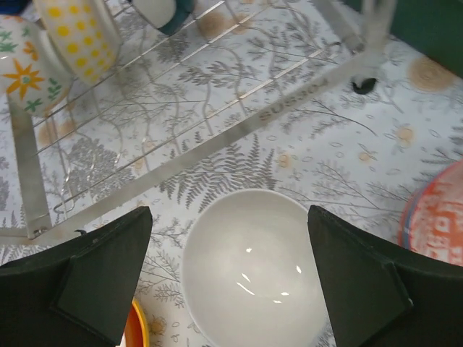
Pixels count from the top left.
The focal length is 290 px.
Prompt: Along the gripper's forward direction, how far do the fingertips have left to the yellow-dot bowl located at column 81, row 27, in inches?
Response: About 8.3 in

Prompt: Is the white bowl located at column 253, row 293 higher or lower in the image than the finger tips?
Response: Lower

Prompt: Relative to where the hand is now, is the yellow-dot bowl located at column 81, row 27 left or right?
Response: Left

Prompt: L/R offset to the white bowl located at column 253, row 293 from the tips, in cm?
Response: Right: 2.1 cm

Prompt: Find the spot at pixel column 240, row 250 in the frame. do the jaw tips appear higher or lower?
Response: Higher

